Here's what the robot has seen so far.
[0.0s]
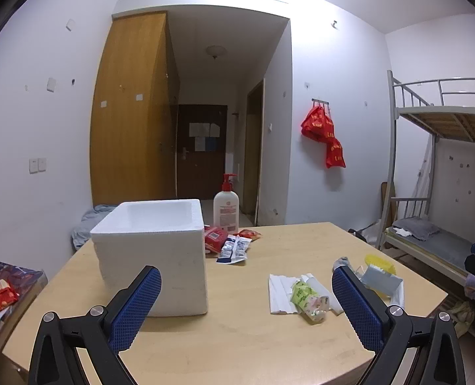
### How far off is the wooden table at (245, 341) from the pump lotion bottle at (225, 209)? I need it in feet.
Approx. 1.4 ft

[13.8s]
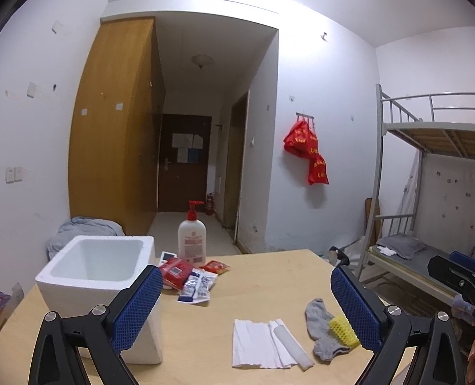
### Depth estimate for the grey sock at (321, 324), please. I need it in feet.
Approx. 1.1 ft

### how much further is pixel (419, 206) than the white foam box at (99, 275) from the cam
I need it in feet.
Approx. 4.3 ft

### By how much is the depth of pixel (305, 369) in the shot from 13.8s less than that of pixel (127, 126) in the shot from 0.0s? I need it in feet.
4.4 ft

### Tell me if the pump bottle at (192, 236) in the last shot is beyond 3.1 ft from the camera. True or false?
False

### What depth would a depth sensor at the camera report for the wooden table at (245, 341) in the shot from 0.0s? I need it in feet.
Approx. 0.8 ft

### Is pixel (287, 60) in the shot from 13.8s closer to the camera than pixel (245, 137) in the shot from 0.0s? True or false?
True

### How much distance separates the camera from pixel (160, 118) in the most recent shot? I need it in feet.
Approx. 11.7 ft

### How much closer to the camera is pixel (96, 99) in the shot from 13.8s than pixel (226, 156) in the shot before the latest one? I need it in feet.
9.8 ft

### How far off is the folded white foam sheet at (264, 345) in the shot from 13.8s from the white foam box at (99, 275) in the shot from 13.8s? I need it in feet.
Approx. 1.1 ft

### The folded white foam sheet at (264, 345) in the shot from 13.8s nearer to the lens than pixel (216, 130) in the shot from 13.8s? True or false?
True

